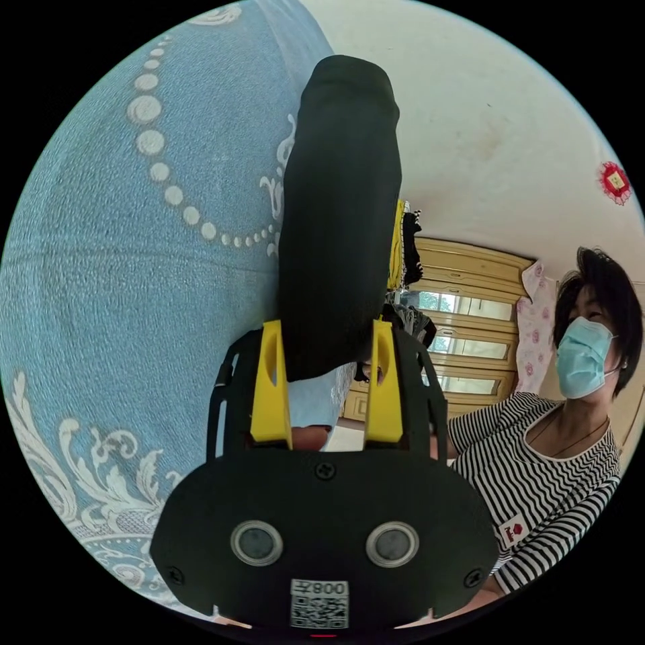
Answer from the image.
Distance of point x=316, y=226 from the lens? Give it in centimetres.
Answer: 14.5 centimetres
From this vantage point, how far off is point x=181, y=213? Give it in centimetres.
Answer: 8.2 centimetres
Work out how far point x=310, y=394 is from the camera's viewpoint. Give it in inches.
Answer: 13.1 inches
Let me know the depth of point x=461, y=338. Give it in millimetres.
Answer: 1636 millimetres
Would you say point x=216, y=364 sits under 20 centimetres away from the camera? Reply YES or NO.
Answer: YES
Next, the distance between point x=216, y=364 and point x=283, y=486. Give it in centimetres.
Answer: 11.7 centimetres
